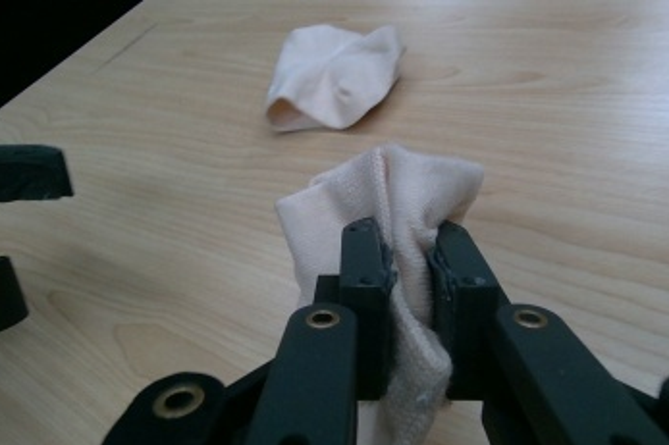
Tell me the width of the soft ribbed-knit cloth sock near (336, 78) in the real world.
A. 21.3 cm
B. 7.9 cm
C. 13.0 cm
B
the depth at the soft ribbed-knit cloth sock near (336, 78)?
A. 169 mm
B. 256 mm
B
